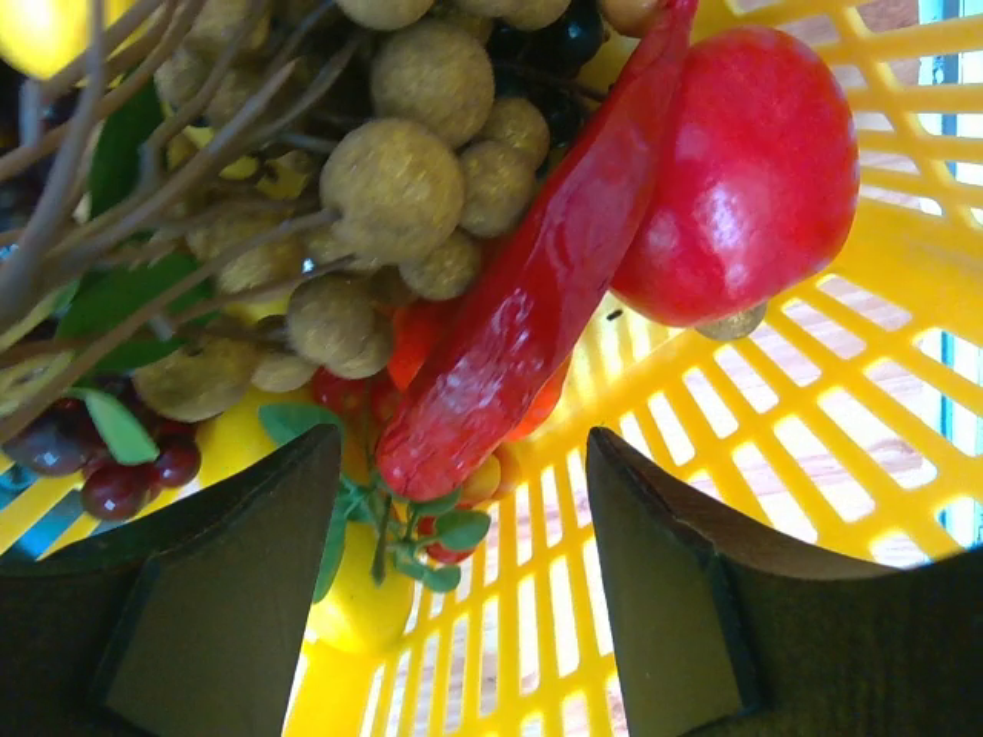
approach-axis distance from the fingertips to the long red chili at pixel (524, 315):
2 centimeters
lateral correction for the yellow basket at pixel (831, 423):
Right
the long red chili left or right of hand:
Right
